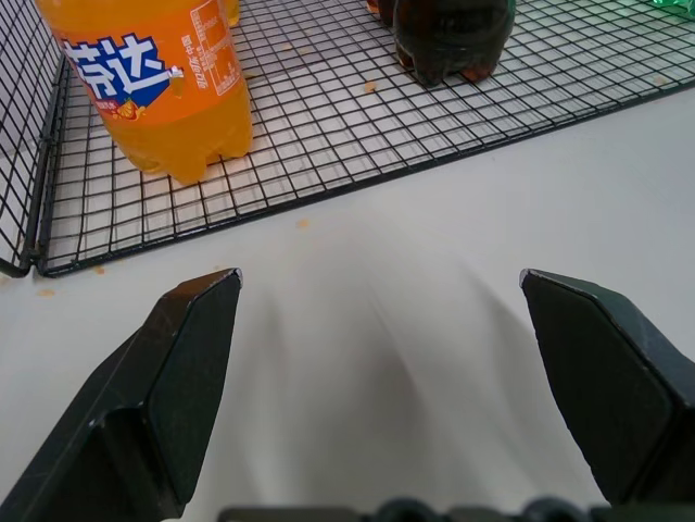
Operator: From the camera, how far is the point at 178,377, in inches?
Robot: 2.7 inches.
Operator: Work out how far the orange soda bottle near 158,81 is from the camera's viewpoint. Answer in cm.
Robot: 16.0 centimetres.
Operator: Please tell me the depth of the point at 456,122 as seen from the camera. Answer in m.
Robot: 0.217 metres.
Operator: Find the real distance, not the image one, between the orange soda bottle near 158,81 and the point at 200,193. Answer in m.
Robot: 0.052 metres.
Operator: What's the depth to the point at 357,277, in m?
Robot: 0.155 metres.
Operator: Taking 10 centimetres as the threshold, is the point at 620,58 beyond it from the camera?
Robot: Yes.
